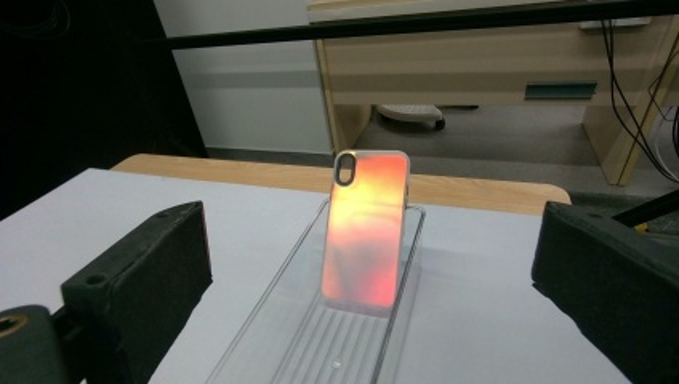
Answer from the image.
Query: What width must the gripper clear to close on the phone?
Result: 7.1 centimetres
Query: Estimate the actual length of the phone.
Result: 14.8 centimetres
